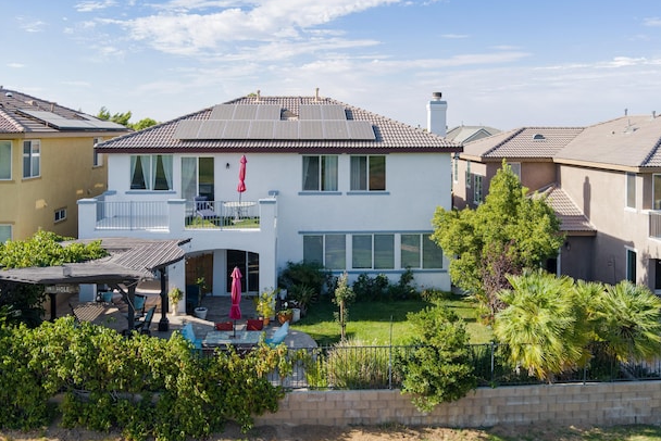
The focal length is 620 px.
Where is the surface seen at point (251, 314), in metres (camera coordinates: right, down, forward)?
(-2.81, 3.35, 22.22)

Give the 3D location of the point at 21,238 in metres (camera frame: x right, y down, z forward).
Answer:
(-11.38, 0.66, 23.06)

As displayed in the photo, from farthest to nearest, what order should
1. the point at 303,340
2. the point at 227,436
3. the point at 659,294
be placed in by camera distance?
the point at 659,294
the point at 303,340
the point at 227,436

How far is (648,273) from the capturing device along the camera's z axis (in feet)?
72.2

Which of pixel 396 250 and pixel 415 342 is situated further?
pixel 396 250

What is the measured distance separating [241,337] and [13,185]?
11354 millimetres

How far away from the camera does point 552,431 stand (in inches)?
592

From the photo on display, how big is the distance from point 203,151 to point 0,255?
9.53 meters

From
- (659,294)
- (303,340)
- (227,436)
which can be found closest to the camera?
(227,436)

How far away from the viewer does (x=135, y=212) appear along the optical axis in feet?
78.8

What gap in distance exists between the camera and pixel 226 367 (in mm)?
14554

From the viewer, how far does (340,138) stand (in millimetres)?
25016

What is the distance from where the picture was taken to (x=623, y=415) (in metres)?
15.7

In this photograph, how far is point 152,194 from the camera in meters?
25.0

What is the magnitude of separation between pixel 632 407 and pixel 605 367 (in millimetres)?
1152

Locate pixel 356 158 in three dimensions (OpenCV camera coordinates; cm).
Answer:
(104, -254, 2529)

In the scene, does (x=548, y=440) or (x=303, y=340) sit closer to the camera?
(x=548, y=440)

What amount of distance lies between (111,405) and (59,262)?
4.58m

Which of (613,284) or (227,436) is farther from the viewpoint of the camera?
(613,284)

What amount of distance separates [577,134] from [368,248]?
46.6ft

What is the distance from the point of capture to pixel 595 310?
51.5ft

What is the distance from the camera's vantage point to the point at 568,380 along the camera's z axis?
1574cm

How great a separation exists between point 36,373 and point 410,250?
1504cm
